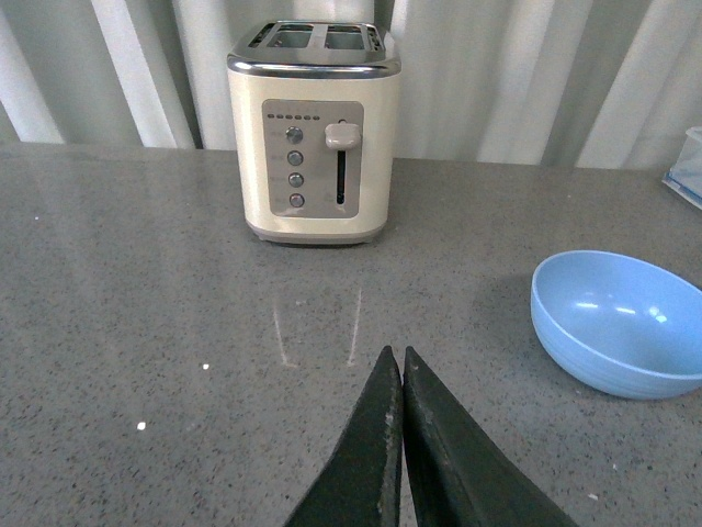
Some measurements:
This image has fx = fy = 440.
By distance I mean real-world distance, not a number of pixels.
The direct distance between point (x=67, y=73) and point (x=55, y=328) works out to 46.2 centimeters.
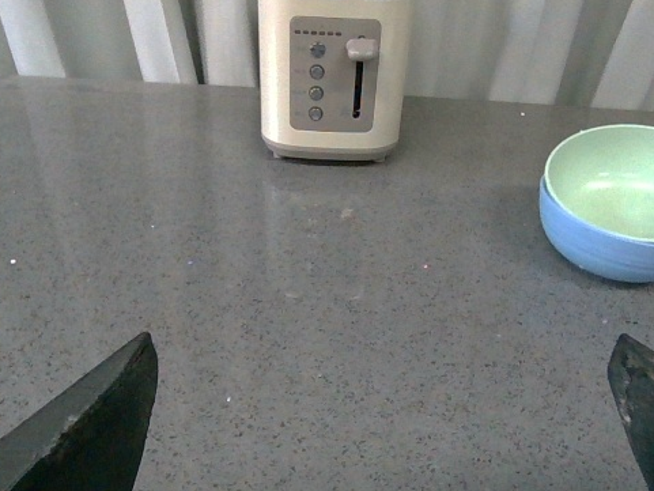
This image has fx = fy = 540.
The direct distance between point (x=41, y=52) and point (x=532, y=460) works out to 82.1 centimeters.
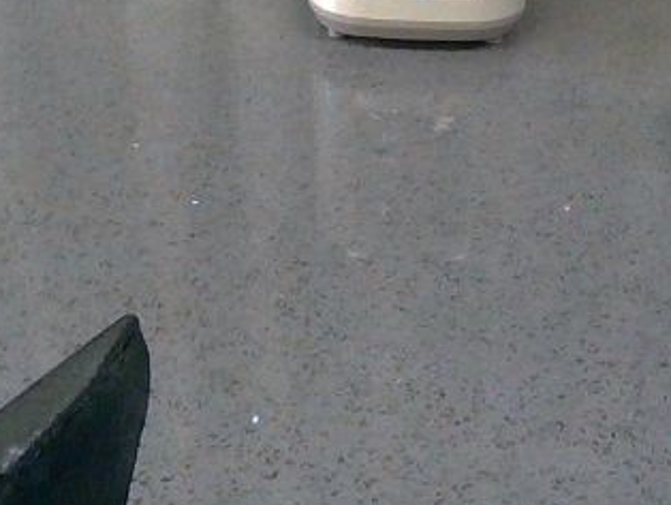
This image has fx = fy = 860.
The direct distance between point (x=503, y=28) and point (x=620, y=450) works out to 32.8 centimeters.
